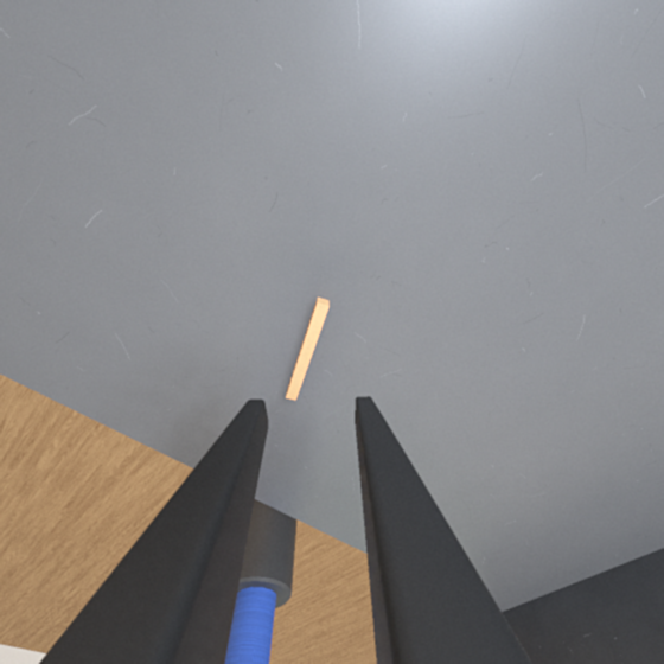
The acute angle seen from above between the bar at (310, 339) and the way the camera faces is 22°.
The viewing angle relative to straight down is 27°.
